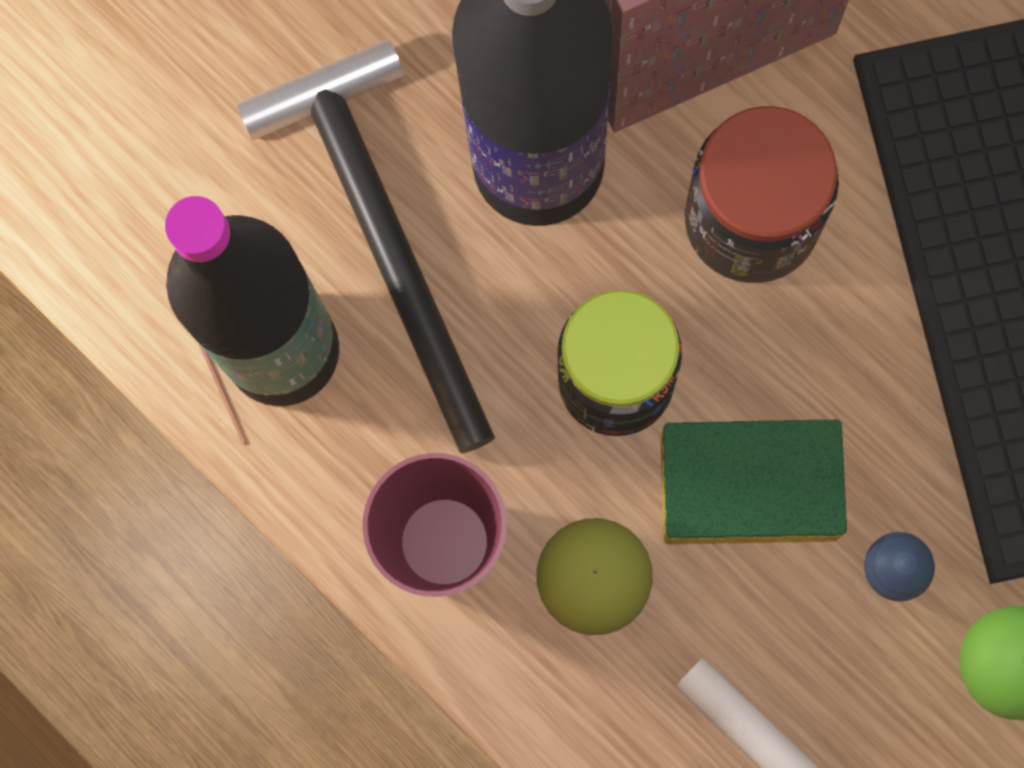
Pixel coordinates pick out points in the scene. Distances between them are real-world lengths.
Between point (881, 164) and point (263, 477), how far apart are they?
454mm

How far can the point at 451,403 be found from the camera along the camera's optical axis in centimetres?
122.7

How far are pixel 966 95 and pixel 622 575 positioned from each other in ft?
1.304

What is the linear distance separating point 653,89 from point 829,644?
0.370 meters

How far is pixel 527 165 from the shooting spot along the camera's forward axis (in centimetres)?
114.3

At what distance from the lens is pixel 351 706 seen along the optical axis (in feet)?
6.303

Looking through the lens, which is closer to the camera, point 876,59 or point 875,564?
point 875,564

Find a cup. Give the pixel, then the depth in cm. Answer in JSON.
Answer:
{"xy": [434, 524], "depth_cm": 123.3}

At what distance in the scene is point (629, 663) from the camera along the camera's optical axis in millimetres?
1216

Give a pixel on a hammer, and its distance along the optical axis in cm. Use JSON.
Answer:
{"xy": [376, 217], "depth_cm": 125.0}

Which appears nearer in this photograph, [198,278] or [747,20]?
[198,278]

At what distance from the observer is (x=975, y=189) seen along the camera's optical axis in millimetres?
1251

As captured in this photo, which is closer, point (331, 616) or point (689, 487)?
point (689, 487)

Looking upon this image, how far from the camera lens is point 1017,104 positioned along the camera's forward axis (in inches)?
49.67

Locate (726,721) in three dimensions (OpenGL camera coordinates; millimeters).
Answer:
(132, -208, -1185)

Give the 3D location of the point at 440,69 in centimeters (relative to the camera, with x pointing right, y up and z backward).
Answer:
(-4.8, 21.2, -129.5)

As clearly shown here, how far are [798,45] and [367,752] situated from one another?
929mm

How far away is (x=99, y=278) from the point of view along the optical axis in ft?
4.181

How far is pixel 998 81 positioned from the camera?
1.265 metres
